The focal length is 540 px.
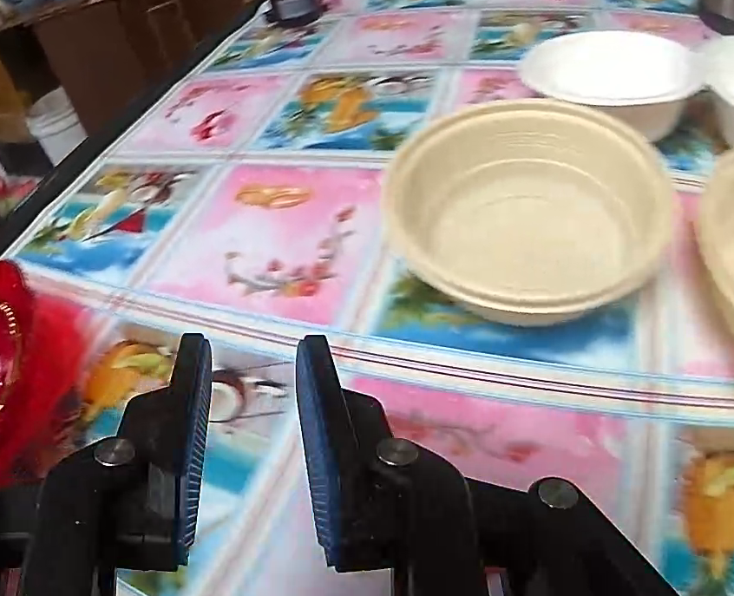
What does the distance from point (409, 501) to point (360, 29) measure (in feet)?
1.817

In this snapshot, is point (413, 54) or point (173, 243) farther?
point (413, 54)

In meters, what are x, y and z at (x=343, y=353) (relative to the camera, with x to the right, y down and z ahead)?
(-0.011, 0.026, 0.250)

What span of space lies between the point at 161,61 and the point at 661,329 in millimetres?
1570

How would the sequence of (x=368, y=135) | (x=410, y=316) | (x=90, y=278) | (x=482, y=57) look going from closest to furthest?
(x=410, y=316) < (x=90, y=278) < (x=368, y=135) < (x=482, y=57)

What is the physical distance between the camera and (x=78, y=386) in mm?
255

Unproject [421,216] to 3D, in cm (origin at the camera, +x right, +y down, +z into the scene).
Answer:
(2.9, -4.2, 27.7)

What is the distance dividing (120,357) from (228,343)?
0.063 meters

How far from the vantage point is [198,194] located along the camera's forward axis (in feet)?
1.182

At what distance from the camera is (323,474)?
0.080m

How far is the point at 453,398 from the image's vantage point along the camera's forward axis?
0.225 meters

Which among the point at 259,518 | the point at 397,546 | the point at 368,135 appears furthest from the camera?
the point at 368,135

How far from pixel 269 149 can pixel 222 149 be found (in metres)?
0.043

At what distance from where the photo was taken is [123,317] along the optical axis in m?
0.287

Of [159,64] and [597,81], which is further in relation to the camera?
[159,64]

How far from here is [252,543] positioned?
19.0 centimetres

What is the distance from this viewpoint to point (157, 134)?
439 mm

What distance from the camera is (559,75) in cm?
33.6

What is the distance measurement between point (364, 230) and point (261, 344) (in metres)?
0.092

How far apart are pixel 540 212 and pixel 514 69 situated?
182 millimetres

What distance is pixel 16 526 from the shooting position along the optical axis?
0.062 m

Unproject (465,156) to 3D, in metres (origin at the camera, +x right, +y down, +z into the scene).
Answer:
(0.057, -0.077, 0.291)

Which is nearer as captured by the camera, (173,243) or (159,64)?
(173,243)
